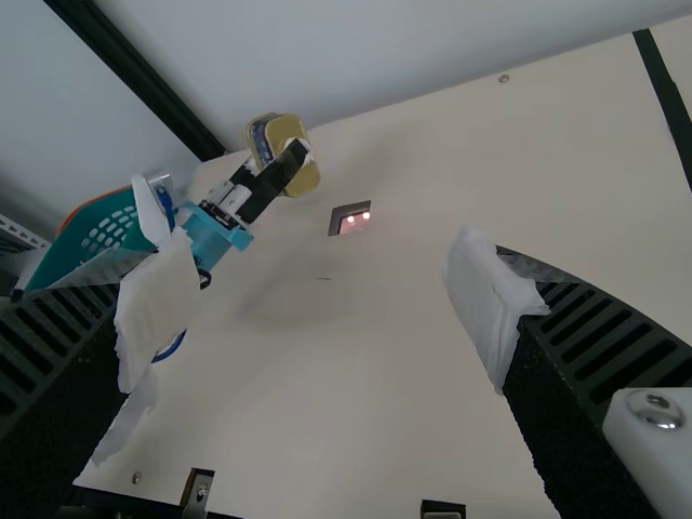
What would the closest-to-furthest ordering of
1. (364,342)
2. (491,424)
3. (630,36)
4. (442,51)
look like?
(491,424) < (364,342) < (630,36) < (442,51)

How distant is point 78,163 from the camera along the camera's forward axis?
999 millimetres

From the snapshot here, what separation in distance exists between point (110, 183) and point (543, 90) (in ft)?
3.21

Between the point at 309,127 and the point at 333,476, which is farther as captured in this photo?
the point at 309,127

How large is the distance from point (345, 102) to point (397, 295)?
407mm

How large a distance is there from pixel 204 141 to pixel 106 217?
0.30 metres

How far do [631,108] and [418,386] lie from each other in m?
0.40

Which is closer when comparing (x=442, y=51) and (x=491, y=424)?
(x=491, y=424)

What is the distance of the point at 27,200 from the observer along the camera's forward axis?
45.90 inches

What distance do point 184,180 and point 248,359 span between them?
0.55 m

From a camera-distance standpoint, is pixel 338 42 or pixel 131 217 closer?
pixel 338 42

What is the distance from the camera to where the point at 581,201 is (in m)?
0.46

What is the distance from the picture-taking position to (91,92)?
809mm

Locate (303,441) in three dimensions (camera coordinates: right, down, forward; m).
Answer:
(-0.047, 0.197, 0.457)

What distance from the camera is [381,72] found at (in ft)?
2.25

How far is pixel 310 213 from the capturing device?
637 mm

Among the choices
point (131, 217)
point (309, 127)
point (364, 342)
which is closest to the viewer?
point (364, 342)

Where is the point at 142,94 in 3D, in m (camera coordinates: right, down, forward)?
(-0.364, -0.292, 0.749)

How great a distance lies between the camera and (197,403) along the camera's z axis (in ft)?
1.80

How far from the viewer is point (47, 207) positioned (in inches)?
46.61

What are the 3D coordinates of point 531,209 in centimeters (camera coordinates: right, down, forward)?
(20.8, -5.6, 47.6)

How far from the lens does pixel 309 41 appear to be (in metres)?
0.66
